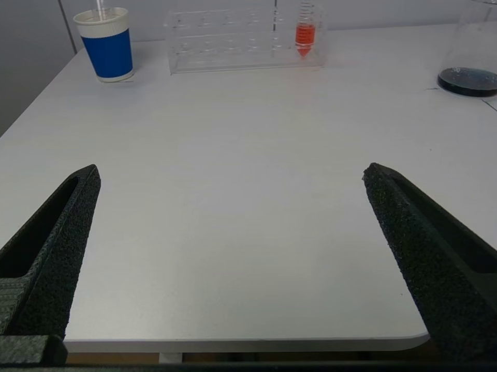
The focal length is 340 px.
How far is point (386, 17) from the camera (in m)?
0.633
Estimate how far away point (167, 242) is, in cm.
27.0
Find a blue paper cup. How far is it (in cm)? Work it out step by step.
Location: (102, 25)
Edge pixels: (86, 48), (130, 42)
Apparent span = √((130 − 86)² + (48 − 42)²) = 44 px
Real span ≈ 6.5 cm
Depth = focal length × real span ÷ apparent span = 340 × 6.5 ÷ 44 = 50.2 cm
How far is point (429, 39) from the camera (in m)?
0.562
